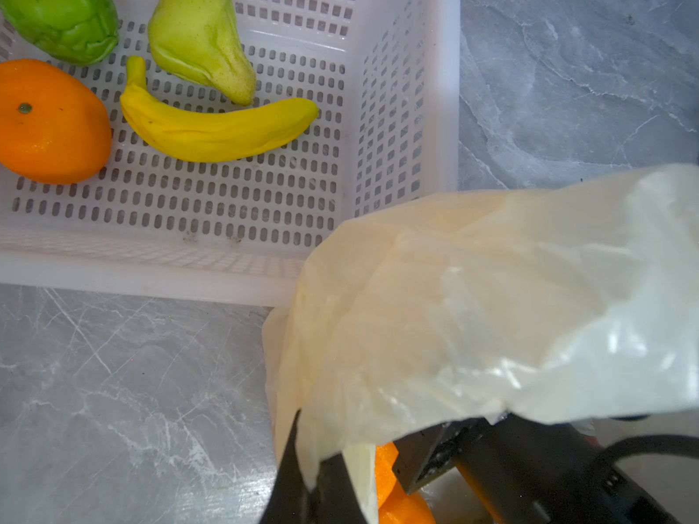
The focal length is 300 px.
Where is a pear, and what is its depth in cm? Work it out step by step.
Position in the image: (203, 44)
Edges: (151, 52), (243, 52)
Apparent span = 243 − 151 = 92 px
Real span ≈ 6.6 cm
Distance = focal length × real span ÷ apparent span = 300 × 6.6 ÷ 92 = 21.5 cm
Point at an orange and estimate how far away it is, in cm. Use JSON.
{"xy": [38, 122], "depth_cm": 19.0}
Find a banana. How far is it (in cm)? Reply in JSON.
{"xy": [212, 131], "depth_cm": 22.4}
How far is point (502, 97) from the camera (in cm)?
31.4
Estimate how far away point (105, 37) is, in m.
0.226
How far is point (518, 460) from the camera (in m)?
0.135
